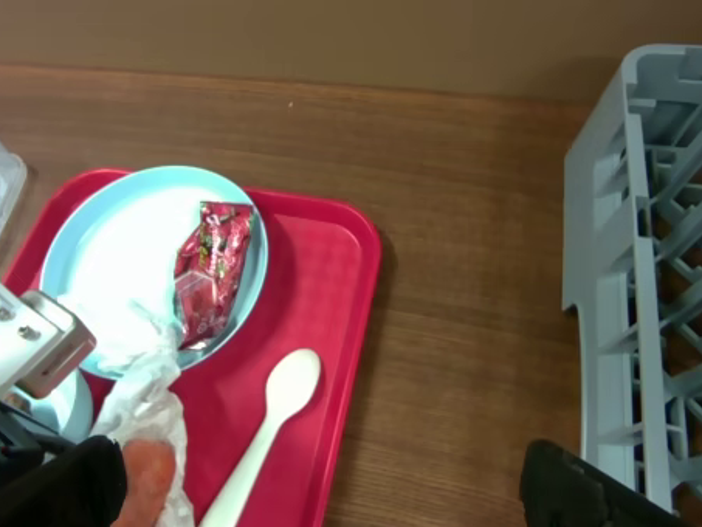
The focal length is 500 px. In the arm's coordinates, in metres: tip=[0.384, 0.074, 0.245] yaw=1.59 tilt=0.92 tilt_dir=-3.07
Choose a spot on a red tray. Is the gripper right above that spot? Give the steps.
Red tray: at (315, 303)
Spot straight below the gripper: (346, 520)
Error right in the image ≈ -0.021 m
Error up in the image ≈ 0.150 m
Image right, in the arm's axes = (cos(yaw), sin(yaw)) = (cos(1.59), sin(1.59)) = (-0.019, 1.000)
Image up, in the arm's axes = (-sin(yaw), cos(yaw)) = (-1.000, -0.019)
Move = error right × image right + error up × image up = -0.021 × (-0.019, 1.000) + 0.150 × (-1.000, -0.019) = (-0.150, -0.024) m
New position = tip + move = (0.384, 0.074) + (-0.150, -0.024) = (0.234, 0.050) m
Distance to move = √((-0.150)² + (-0.024)²) = 0.152 m
Lined up (within 0.02 m)? 0.152 ≥ 0.02, so no
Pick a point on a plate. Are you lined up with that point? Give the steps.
Plate: at (123, 234)
Spot straight below the gripper: (346, 520)
Error right in the image ≈ -0.187 m
Error up in the image ≈ 0.220 m
Image right, in the arm's axes = (cos(yaw), sin(yaw)) = (cos(1.59), sin(1.59)) = (-0.019, 1.000)
Image up, in the arm's axes = (-sin(yaw), cos(yaw)) = (-1.000, -0.019)
Move = error right × image right + error up × image up = -0.187 × (-0.019, 1.000) + 0.220 × (-1.000, -0.019) = (-0.216, -0.191) m
New position = tip + move = (0.384, 0.074) + (-0.216, -0.191) = (0.168, -0.117) m
Distance to move = √((-0.216)² + (-0.191)²) = 0.288 m
Lined up (within 0.02 m)? 0.288 ≥ 0.02, so no
